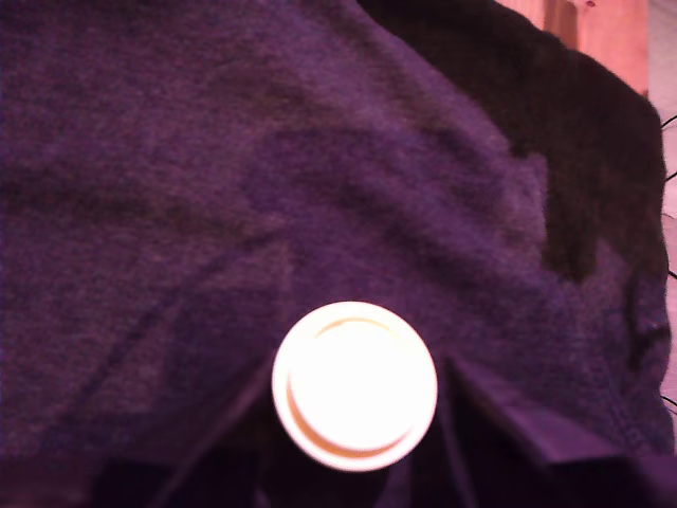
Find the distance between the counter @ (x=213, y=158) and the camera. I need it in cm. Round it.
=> 16 centimeters
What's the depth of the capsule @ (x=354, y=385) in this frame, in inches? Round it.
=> 4 inches
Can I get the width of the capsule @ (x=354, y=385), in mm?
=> 36 millimeters
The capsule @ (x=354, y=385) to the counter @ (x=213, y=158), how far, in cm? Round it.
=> 10 centimeters
